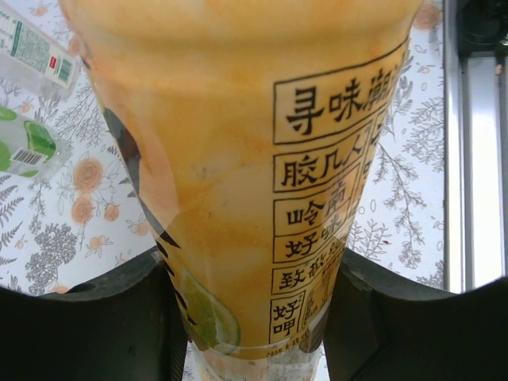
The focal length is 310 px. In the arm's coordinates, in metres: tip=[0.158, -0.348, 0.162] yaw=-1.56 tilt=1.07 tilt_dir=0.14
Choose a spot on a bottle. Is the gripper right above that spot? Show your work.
Bottle: at (239, 159)
Spot straight below the gripper: (253, 230)
Error right in the image ≈ 0.024 m (measured in the arm's xy plane; from this camera angle, the point appears left of the landing spot)
Error up in the image ≈ 0.003 m
Image right, in the arm's axes = (cos(yaw), sin(yaw)) = (cos(-1.56), sin(-1.56)) = (0.011, -1.000)
Image up, in the arm's axes = (-sin(yaw), cos(yaw)) = (1.000, 0.011)
Move = error right * image right + error up * image up = 0.024 * (0.011, -1.000) + 0.003 * (1.000, 0.011) = (0.003, -0.024) m
Goal = tip + move = (0.158, -0.348) + (0.003, -0.024) = (0.161, -0.372) m
Distance to move = sqrt(0.003^2 + (-0.024)^2) = 0.024 m
Lined up (within 0.02 m)? 0.024 >= 0.02, so no
